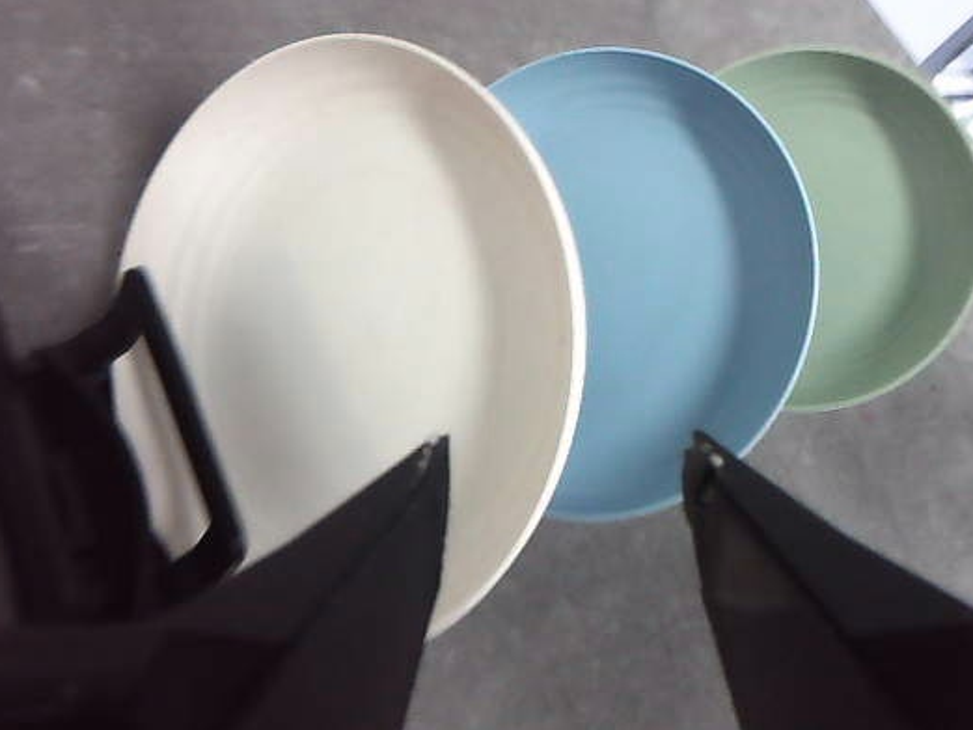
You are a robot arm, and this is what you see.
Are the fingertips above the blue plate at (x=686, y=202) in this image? No.
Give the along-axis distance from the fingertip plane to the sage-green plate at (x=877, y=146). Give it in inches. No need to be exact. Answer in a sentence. In the pointing direction, the distance still to close between the jaws and the sage-green plate at (x=877, y=146) is 14 in.
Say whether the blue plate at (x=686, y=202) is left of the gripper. No
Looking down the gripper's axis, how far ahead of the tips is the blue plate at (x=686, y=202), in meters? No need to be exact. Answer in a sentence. The along-axis distance from the fingertips to the blue plate at (x=686, y=202) works out to 0.25 m.
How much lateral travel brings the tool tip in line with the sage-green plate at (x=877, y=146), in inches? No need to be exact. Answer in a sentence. The left/right gap between the gripper fingers and the sage-green plate at (x=877, y=146) measures 7 in right.
